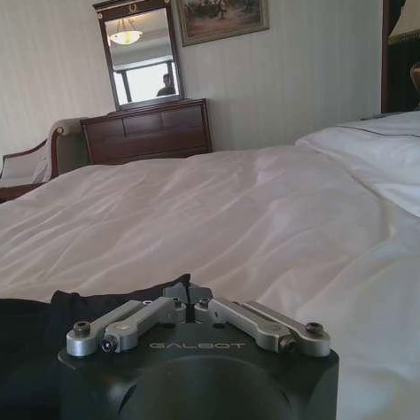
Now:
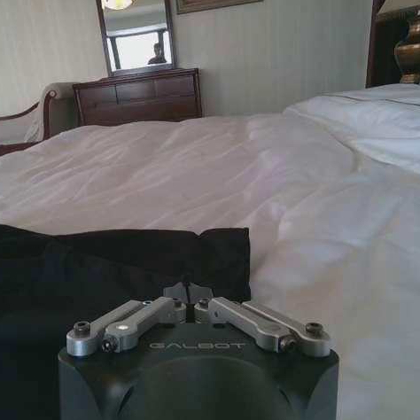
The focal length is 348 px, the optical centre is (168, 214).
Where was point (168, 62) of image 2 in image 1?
[176, 93]
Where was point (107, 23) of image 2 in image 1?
[114, 58]
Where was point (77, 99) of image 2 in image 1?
[85, 134]
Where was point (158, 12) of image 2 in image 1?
[164, 45]
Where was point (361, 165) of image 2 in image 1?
[393, 221]
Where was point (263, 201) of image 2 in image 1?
[273, 281]
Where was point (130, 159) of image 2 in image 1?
[124, 212]
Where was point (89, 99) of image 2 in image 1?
[96, 134]
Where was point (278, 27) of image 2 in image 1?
[286, 54]
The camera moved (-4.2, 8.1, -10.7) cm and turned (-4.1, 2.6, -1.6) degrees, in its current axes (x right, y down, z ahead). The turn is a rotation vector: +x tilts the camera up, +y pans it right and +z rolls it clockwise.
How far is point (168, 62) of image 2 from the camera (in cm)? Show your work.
Match in image 1: (176, 93)
Lens distortion: small
Without the rotation = (176, 93) rotated by (4.1, -2.6, 1.6) degrees = (164, 64)
Disparity in x = 164 - 168 = -4 px, too small to triangulate
Depth by eye ≈ 344.6 cm
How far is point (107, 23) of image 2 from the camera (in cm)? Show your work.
Match in image 1: (114, 58)
Lens distortion: small
Without the rotation = (114, 58) rotated by (4.1, -2.6, 1.6) degrees = (100, 24)
Disparity in x = 100 - 107 = -7 px, too small to triangulate
Depth by eye ≈ 337.0 cm
